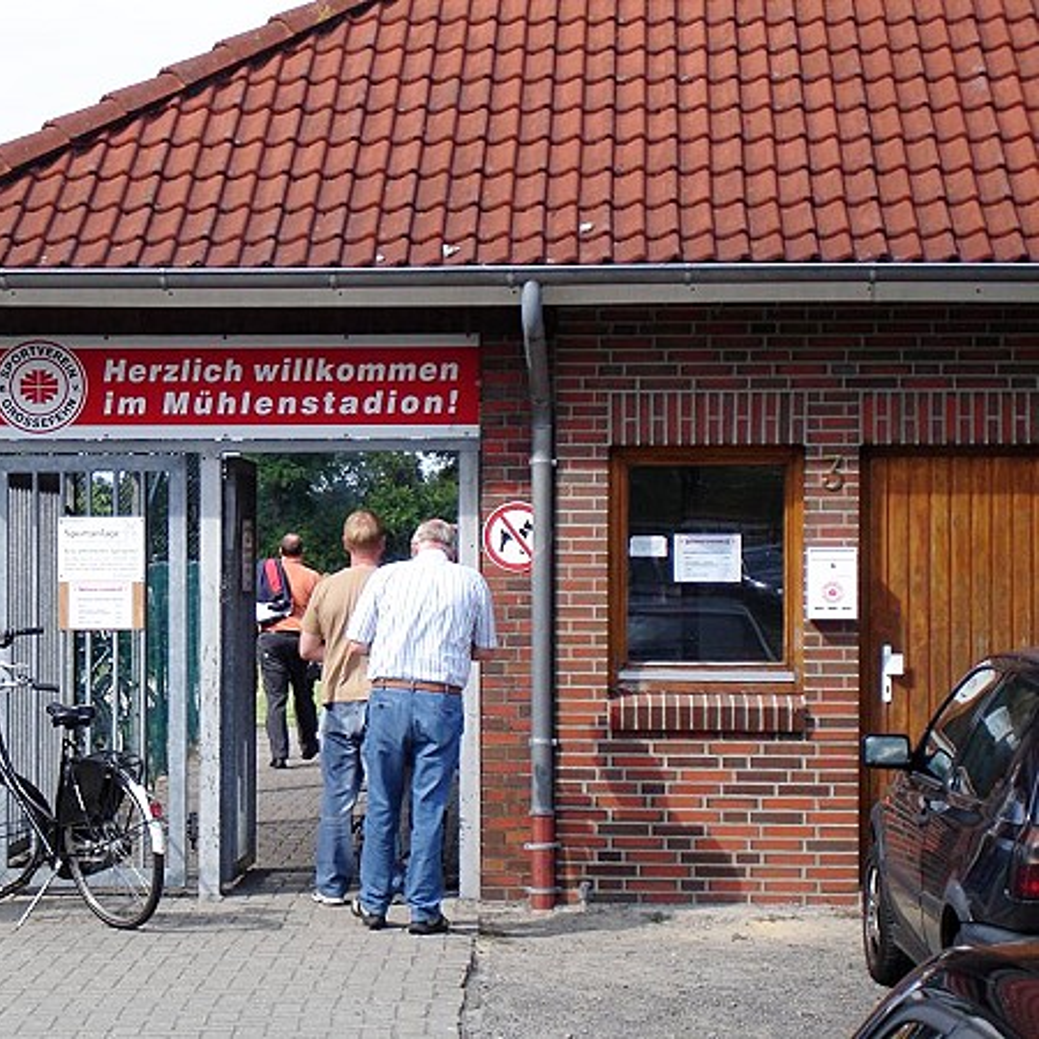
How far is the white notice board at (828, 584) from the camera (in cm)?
1068.8
